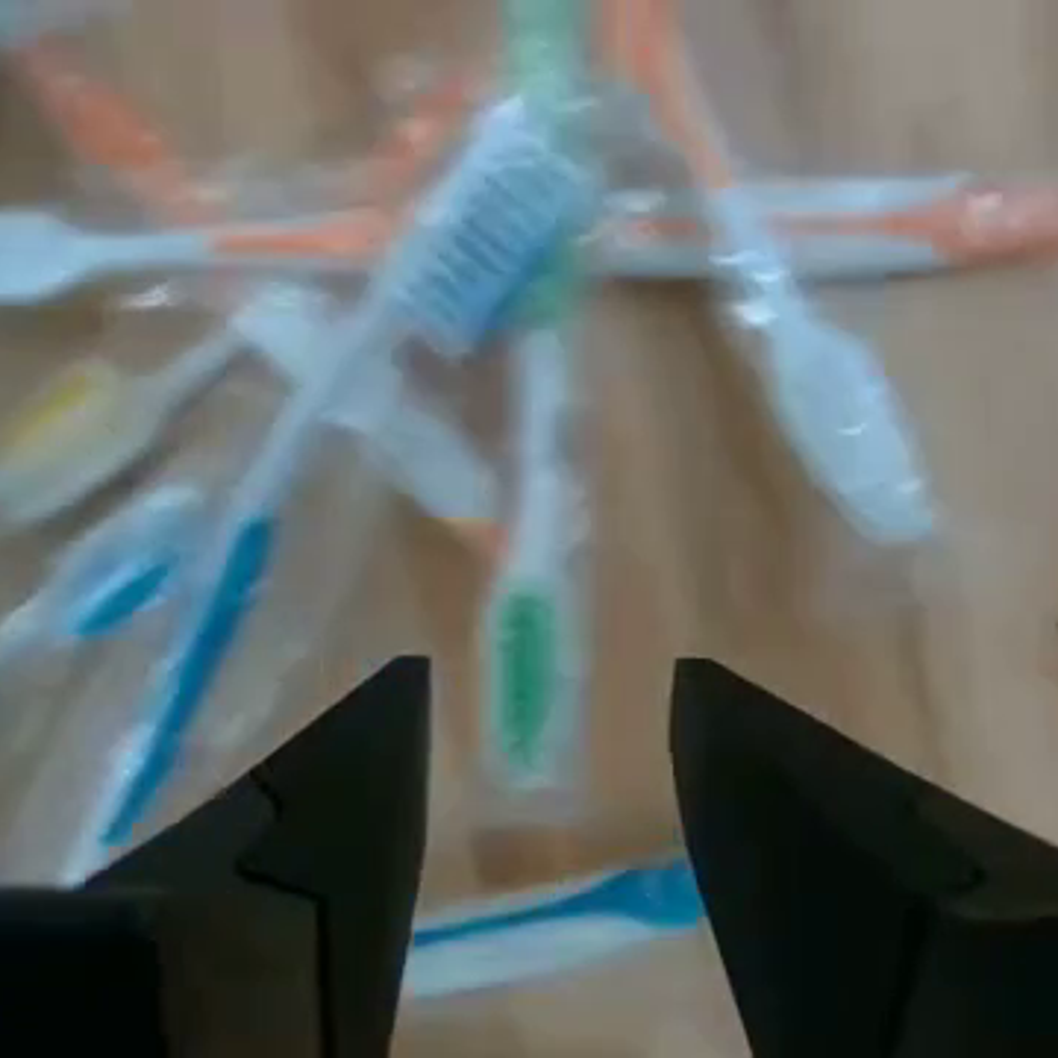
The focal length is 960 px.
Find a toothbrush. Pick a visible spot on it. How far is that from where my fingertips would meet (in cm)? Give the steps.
Where the fingertips would meet: at (555, 697), depth ≈ 10.9 cm
Toothbrush: at (536, 936), depth ≈ 15.3 cm
Forward = object depth - fingertip depth = 15.3 - 10.9 = 4.4 cm
Right of the fingertips ≈ 0.1 cm
Down from the fingertips ≈ 4.6 cm
Distance = √(forward² + right² + down²) = √(4.4² + 0.1² + 4.6²) = 6.4 cm
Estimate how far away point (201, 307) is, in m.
0.15
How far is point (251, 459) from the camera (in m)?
0.15
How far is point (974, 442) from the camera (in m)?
0.15
